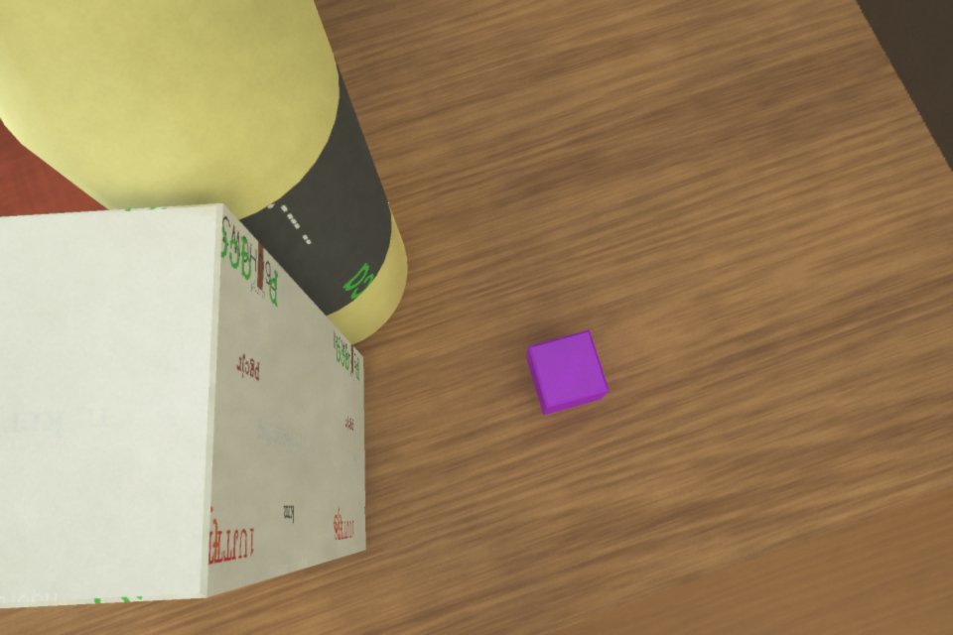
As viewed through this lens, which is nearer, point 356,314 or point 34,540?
point 34,540

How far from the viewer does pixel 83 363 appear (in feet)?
0.39

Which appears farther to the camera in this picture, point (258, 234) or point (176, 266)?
point (258, 234)

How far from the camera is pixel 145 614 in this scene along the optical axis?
0.24m

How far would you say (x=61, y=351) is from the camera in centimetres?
12.0

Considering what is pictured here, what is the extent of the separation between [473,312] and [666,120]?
10.6 cm

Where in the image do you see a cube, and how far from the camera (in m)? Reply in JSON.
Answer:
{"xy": [566, 372], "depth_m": 0.232}

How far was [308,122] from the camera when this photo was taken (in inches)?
5.46

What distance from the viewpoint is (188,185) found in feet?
0.42

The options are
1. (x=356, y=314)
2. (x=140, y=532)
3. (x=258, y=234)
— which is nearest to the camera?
(x=140, y=532)

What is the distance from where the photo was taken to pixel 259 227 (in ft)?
0.50

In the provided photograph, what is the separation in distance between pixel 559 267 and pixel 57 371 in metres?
0.18

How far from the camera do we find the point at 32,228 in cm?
12.6

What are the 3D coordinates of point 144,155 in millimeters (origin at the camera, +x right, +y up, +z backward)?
(-55, 27, -119)

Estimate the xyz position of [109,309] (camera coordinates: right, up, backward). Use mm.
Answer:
(-62, 1, -121)

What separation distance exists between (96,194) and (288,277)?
4.3cm

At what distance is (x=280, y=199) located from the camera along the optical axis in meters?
0.15

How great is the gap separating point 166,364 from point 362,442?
131mm
